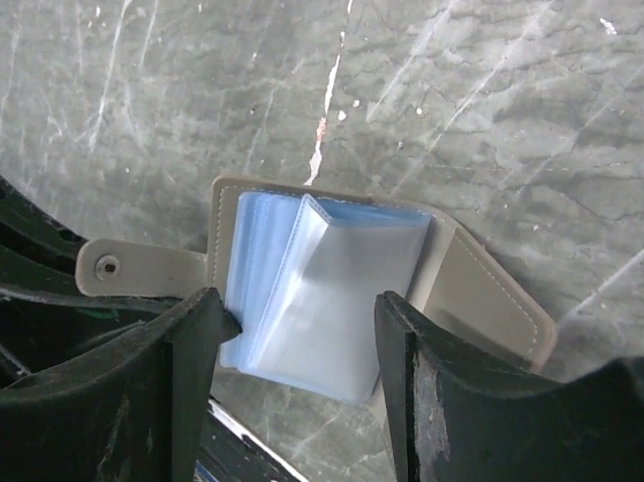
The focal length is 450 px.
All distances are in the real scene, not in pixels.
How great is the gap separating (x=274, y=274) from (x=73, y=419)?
0.379ft

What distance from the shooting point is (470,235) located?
173mm

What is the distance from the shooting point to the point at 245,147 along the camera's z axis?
234 millimetres

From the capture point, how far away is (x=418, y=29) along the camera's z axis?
0.170 m

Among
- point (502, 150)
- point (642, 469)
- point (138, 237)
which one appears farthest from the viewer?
point (138, 237)

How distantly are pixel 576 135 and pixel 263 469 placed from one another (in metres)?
0.247

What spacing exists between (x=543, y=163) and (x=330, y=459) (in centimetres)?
18.2

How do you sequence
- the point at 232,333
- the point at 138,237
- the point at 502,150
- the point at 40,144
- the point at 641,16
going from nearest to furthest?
the point at 641,16, the point at 502,150, the point at 232,333, the point at 138,237, the point at 40,144

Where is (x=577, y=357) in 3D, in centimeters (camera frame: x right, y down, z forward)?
(9.0, 4.1, 15.9)

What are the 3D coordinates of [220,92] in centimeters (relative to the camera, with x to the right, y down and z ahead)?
(-5.3, -7.8, 23.7)

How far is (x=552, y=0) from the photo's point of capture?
143mm

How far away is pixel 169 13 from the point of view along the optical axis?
24.9cm

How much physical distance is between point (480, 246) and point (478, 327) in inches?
1.22

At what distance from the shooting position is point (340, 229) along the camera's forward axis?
0.153 m

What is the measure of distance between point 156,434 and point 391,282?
0.345 feet

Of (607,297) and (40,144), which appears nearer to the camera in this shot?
(607,297)

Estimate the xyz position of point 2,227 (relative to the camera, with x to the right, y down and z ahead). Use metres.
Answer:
(-0.125, -0.005, 0.174)

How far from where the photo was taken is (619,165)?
0.463ft

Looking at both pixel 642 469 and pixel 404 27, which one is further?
pixel 404 27

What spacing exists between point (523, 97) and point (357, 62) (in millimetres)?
68

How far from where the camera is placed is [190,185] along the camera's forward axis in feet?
0.872

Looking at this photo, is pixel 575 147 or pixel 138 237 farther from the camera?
pixel 138 237

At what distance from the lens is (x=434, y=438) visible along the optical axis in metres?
0.078
